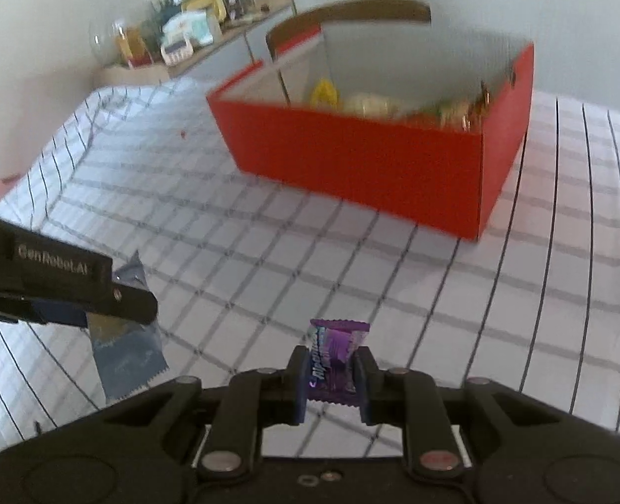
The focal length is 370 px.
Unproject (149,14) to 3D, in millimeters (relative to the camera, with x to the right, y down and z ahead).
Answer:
(-495, -724, 877)

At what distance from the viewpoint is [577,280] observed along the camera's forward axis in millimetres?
227

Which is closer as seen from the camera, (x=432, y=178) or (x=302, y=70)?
(x=432, y=178)

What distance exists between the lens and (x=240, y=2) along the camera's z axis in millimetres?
1018

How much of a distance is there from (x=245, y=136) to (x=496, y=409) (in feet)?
1.112

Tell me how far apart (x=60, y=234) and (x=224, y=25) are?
2.771ft

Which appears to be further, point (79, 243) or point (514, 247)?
point (79, 243)

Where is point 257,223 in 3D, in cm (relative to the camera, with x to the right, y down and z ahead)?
(-5.1, -2.8, 35.7)

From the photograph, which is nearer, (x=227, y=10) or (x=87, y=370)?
(x=87, y=370)

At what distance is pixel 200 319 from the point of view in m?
0.298

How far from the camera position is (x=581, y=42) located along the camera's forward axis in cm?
71.7

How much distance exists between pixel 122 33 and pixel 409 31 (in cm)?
73.7

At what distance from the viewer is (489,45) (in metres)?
0.317

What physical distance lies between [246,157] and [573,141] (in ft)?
1.206

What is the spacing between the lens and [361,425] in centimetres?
20.9

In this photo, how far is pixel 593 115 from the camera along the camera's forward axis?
0.347 m

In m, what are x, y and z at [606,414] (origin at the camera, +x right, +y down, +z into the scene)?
(0.187, 0.101, 0.160)

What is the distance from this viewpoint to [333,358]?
0.445ft

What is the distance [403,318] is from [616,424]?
171 millimetres

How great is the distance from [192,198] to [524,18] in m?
1.023

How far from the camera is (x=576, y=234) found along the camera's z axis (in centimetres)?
25.2

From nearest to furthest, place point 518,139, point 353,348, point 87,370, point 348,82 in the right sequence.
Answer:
point 353,348 < point 87,370 < point 518,139 < point 348,82

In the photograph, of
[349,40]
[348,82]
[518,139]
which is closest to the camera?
[518,139]
